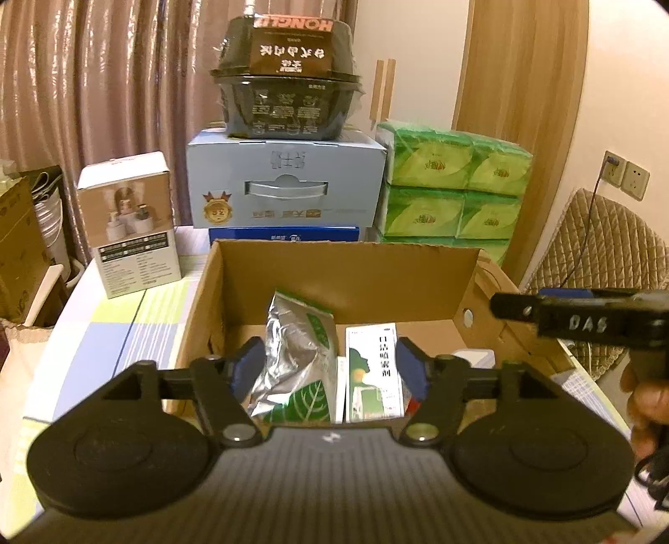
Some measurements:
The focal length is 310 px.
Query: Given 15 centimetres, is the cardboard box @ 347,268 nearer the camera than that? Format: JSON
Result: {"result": false}
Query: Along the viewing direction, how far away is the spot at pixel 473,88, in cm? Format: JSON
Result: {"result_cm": 56.8}
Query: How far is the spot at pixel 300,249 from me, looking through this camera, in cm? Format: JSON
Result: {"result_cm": 34.3}
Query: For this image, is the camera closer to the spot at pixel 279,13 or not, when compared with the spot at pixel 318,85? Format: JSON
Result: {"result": false}
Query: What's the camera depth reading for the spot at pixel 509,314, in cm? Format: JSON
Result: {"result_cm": 18.9}
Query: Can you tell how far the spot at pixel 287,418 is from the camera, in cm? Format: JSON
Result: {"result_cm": 23.5}
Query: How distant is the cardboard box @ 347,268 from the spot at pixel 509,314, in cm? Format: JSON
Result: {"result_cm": 20.8}
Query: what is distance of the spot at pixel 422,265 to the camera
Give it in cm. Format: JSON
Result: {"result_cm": 37.7}
